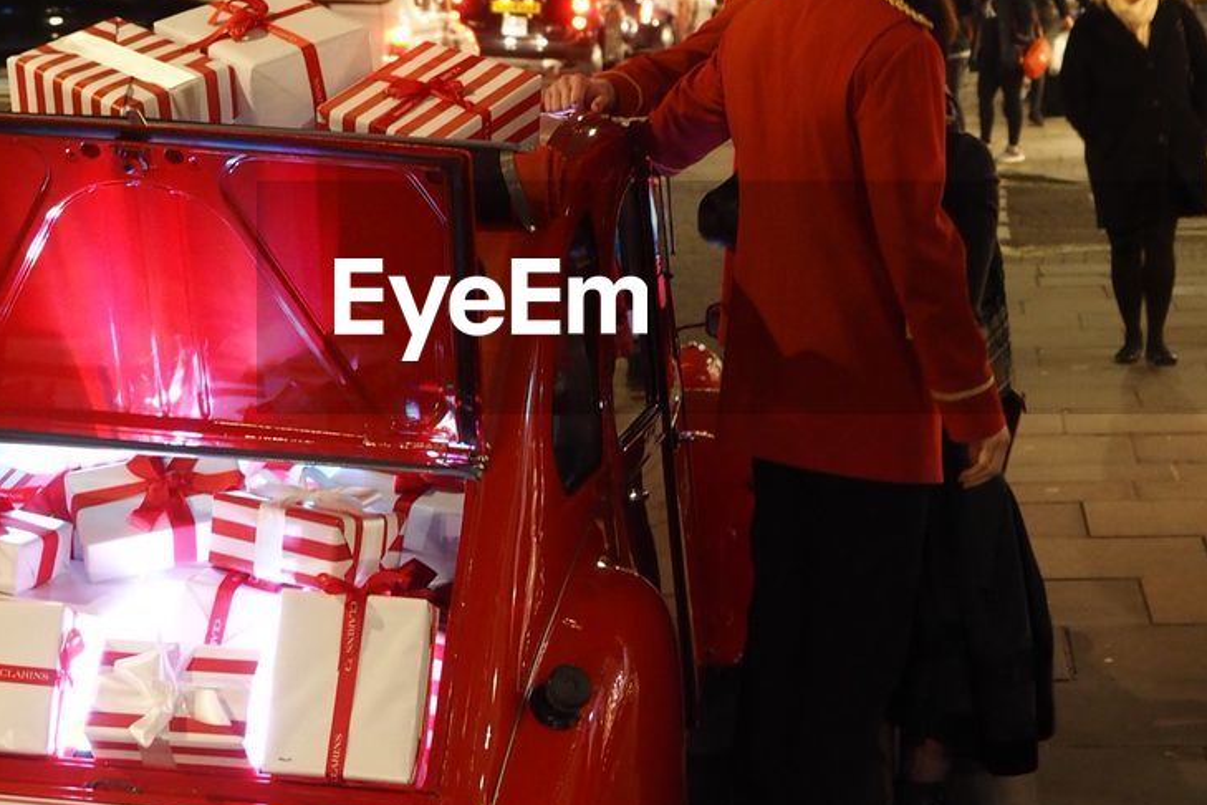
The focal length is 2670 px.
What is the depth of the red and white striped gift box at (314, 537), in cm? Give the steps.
Opposite edges: (209, 526), (398, 542)
Physical size ≈ 30.5 cm
Size in pixels = √((398 - 209)² + (542 - 526)²) = 190 px
Depth = focal length × physical size / size in pixels = 2670 × 30.5 / 190 = 428.6 cm
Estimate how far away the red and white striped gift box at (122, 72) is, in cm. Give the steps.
Opposite edges: (6, 68), (233, 79)
Physical size ≈ 39.2 cm
Size in pixels = √((233 - 6)² + (79 - 68)²) = 227 px
Depth = focal length × physical size / size in pixels = 2670 × 39.2 / 227 = 461.1 cm
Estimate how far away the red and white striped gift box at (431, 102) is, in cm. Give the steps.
Opposite edges: (323, 106), (541, 126)
Physical size ≈ 37.3 cm
Size in pixels = √((541 - 323)² + (126 - 106)²) = 219 px
Depth = focal length × physical size / size in pixels = 2670 × 37.3 / 219 = 454.8 cm
